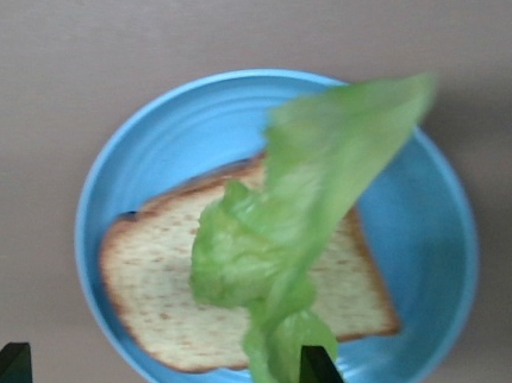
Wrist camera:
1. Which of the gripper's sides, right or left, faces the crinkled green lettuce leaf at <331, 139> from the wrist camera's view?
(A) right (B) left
(A)
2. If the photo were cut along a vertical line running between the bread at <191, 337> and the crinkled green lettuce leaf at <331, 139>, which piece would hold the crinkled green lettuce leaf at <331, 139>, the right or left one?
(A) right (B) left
(A)
